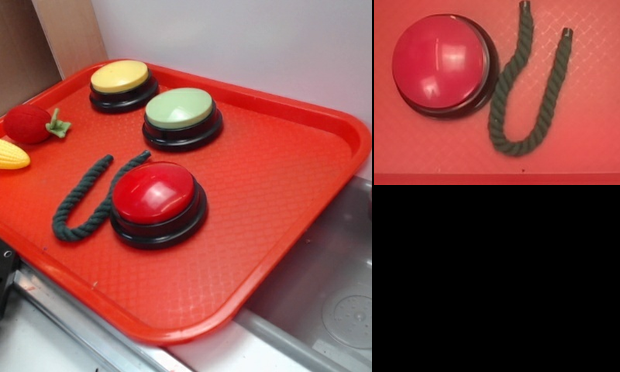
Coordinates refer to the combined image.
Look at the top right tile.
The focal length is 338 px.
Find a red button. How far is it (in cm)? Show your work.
Position in the image: (440, 62)
Edge pixels: (391, 65), (495, 65)
Size in pixels = 495 - 391 = 104 px
Actual size ≈ 8.0 cm
Distance = focal length * actual size / size in pixels = 338 * 8.0 / 104 = 26.0 cm
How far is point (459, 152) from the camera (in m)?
0.283
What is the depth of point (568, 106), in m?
0.287
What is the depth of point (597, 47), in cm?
29.0
